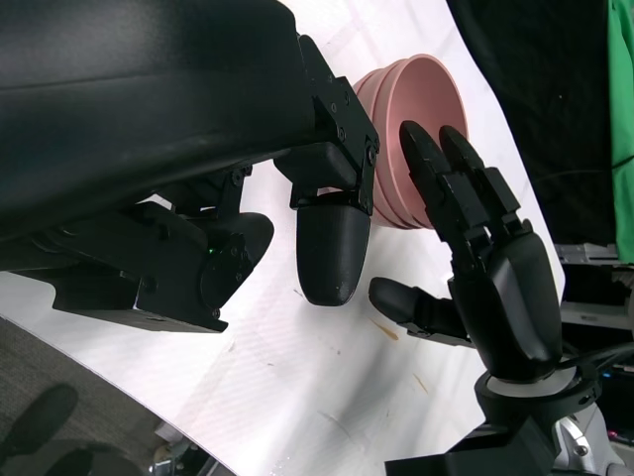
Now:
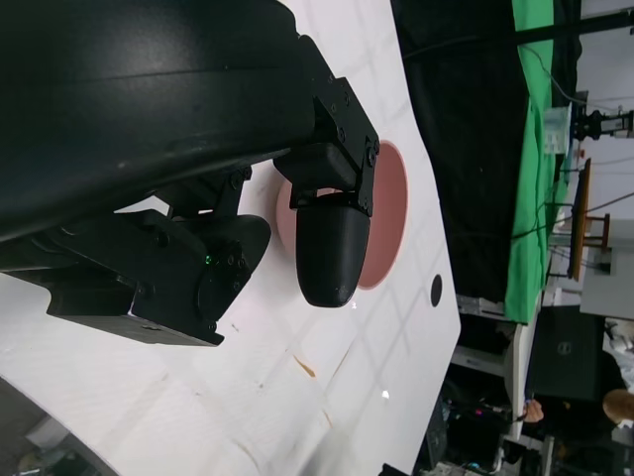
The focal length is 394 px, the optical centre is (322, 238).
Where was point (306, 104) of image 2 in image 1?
on the gripper
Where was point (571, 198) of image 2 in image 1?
out of view
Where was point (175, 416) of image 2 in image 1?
[250, 388]
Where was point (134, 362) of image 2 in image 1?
[196, 335]
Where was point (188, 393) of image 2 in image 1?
[260, 363]
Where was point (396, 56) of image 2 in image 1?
out of view
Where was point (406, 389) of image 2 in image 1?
hidden
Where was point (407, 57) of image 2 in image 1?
out of view
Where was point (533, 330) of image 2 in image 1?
out of view
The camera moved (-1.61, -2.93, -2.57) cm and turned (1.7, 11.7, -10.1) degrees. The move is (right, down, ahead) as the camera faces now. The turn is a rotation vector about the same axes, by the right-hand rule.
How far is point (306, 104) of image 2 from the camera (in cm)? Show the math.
Same point in image 1: it moves with the camera, so can't triangulate
Estimated depth ≈ 9.3 cm
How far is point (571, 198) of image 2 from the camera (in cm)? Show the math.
Same point in image 1: out of view, so can't triangulate
Estimated depth ≈ 135.0 cm
